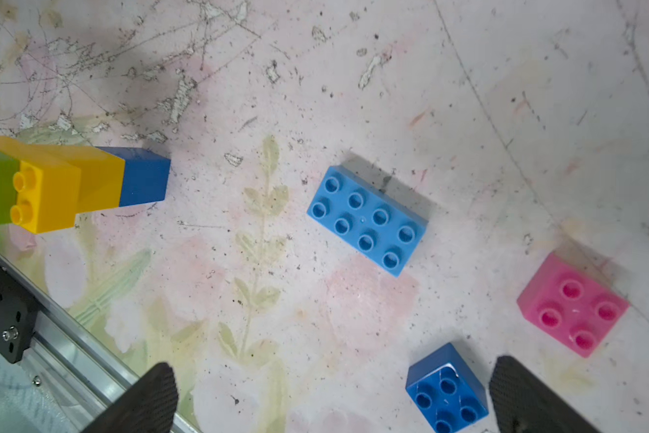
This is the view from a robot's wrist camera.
[request] Were the dark blue brick located at [443, 386] exchanged with an item placed at the very middle of the picture, in which direction, right or left, would the dark blue brick located at [443, 386] be carried?
[reply] left
[request] Reading the picture as a north-up map, is the pink brick located at [574, 309] further north than the dark blue brick located at [443, 386]?
[reply] yes
[request] Which side of the dark blue brick located at [443, 386], left or right in the camera view, faces away from the pink brick located at [574, 309]?
[reply] left
[request] Explaining to a person looking back at the camera: is the pink brick located at [574, 309] on their left or right relative to the yellow block located at [47, 178]?
[reply] left
[request] If this picture were projected onto a screen, which side would the yellow block located at [47, 178] be on for the audience in front: right or left?
[reply] left
[request] Going from the bottom of the image toward the top, which do you get to later: the dark blue brick located at [443, 386] or the pink brick located at [574, 309]?
[reply] the pink brick
